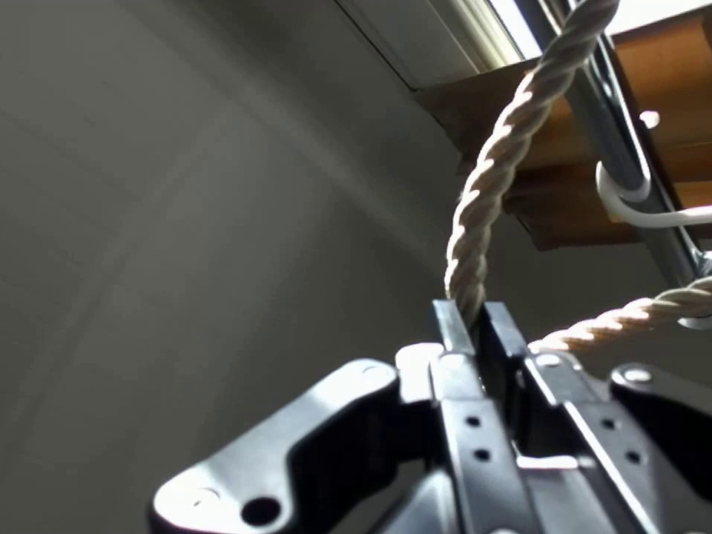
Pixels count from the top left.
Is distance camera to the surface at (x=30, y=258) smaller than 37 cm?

no

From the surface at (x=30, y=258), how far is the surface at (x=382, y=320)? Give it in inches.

approximately 31.3 in

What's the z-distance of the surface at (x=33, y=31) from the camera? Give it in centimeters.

approximately 88.9 cm

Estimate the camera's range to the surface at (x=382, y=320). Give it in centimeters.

approximately 140.5 cm

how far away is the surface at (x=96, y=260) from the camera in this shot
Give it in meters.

approximately 0.983 m

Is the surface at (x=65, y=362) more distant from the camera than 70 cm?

yes

